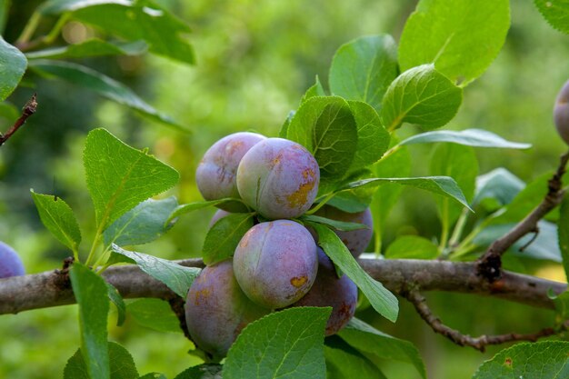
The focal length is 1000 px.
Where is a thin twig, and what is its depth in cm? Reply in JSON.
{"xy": [469, 339], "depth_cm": 55.8}
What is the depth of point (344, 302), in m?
0.486
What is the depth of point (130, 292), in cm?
51.9
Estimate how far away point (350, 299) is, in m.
0.490
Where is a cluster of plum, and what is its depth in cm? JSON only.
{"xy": [269, 242], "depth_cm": 44.7}
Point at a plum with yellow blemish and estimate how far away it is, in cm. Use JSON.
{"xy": [218, 309], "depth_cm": 46.8}
